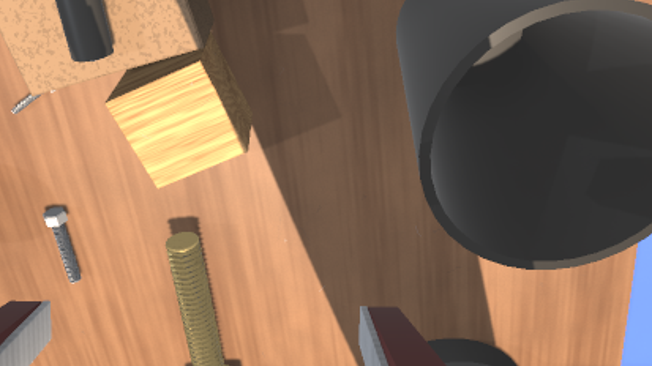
> What's the distance to the cup near (553, 114) from the camera position? Tell me briefly.
Close to 23.3 cm.
> The spot at (499, 259) vs the cube near (182, 114), which is nearer the lens? Tell me briefly.
Closer: the spot at (499, 259)
> In the actual world, the cup near (553, 114) is how far from the cube near (182, 114)? Tell me briefly.
The distance is about 13.3 cm.
> Which is nearer to the camera, would you say: the spot at (561, 144) or the spot at (261, 85)? Tell me briefly.
Looks like the spot at (561, 144).
> How much distance separates the camera from the spot at (79, 338)? Tell me briefly.
33.4 cm, roughly.
